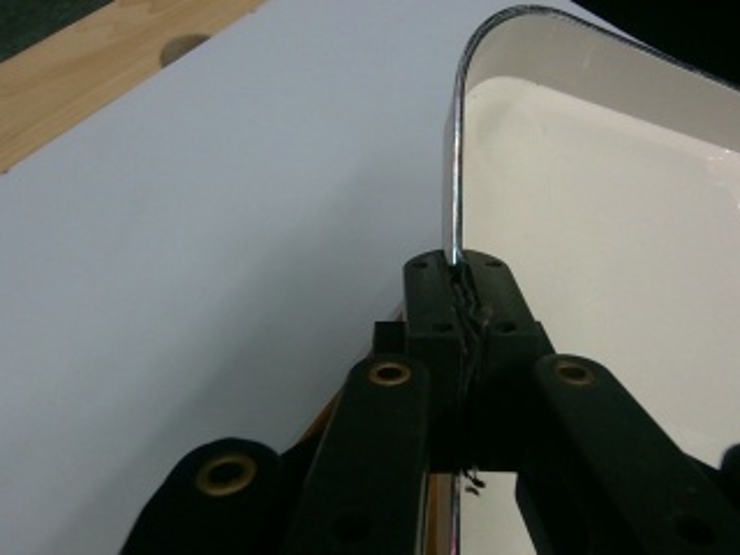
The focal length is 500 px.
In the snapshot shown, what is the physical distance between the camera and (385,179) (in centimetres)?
32.5

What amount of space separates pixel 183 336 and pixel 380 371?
0.217m

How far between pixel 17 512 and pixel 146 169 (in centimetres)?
18.8

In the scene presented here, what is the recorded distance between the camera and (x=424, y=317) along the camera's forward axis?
3.37 inches

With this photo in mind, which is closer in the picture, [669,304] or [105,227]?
[669,304]

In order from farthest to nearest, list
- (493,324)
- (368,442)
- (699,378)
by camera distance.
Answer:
(699,378), (493,324), (368,442)

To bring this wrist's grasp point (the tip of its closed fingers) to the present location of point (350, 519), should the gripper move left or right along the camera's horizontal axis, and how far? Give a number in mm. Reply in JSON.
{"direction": "left", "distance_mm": 20}

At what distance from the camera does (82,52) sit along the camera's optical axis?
374 mm

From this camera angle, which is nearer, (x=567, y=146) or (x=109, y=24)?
(x=567, y=146)

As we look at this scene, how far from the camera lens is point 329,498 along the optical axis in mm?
52

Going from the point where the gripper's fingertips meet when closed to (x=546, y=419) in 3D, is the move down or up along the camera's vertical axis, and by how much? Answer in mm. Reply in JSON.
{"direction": "down", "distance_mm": 17}

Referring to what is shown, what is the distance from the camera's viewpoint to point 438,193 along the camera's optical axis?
32.4cm

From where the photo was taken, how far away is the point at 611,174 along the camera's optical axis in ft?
0.626

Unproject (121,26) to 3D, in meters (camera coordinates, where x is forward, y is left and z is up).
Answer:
(0.389, 0.186, 0.189)

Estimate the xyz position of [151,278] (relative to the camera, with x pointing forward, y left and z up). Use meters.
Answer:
(0.281, 0.118, -0.001)

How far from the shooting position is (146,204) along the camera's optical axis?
302 mm

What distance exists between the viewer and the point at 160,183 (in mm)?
309

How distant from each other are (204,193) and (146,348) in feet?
0.323

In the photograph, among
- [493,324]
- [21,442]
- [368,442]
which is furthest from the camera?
[21,442]

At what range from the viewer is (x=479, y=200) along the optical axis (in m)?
0.173

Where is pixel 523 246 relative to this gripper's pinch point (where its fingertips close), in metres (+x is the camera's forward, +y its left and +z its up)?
(0.062, -0.036, 0.013)

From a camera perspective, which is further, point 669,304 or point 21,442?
point 21,442

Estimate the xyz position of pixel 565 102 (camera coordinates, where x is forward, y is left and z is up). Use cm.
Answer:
(19.5, -7.8, 7.0)

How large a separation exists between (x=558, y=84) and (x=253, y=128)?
0.682 feet

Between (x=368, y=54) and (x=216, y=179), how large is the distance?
0.155 m

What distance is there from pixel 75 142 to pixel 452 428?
323 mm

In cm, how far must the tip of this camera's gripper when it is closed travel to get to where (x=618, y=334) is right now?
9.7
